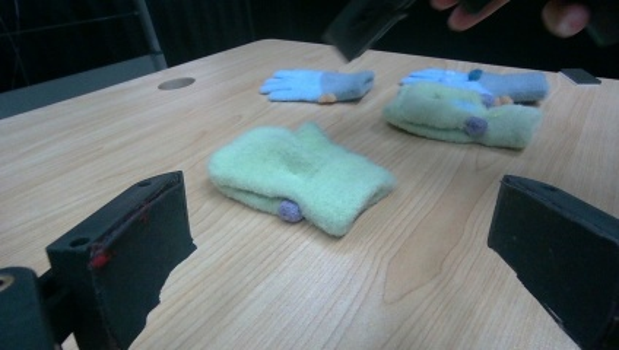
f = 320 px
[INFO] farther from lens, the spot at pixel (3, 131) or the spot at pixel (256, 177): The spot at pixel (3, 131)
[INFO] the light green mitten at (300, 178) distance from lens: 197 mm
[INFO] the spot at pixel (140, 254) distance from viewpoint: 72 mm
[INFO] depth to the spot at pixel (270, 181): 195 mm
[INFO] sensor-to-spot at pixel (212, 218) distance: 199 mm
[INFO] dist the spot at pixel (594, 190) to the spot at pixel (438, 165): 91 mm
